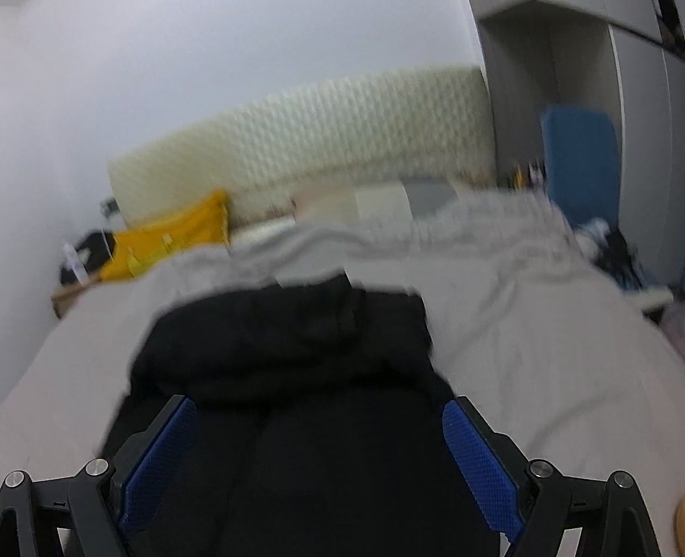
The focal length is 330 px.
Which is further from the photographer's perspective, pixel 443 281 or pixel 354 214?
pixel 354 214

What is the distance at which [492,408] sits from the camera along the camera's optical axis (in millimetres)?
400

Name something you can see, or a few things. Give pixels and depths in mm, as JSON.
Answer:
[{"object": "blue board", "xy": [580, 152], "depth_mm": 822}]

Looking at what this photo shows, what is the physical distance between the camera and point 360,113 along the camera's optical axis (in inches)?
46.59

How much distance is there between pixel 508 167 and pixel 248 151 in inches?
44.89

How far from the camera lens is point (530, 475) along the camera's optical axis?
64 millimetres

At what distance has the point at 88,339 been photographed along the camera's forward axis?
2.501ft

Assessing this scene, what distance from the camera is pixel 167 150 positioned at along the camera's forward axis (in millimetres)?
1231

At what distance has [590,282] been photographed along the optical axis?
0.57m

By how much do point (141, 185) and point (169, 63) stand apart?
606 millimetres

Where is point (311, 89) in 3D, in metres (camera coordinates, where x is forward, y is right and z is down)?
(1.146, -0.109, -0.756)

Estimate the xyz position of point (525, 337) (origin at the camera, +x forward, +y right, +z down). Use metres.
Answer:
(0.498, 0.320, 0.096)

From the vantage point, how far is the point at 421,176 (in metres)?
1.26

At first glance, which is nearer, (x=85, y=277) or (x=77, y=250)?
(x=85, y=277)

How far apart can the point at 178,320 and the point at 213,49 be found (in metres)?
1.28

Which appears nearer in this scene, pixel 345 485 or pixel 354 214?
pixel 345 485

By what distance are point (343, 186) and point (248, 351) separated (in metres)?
0.92

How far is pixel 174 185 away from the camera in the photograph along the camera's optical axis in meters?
1.30
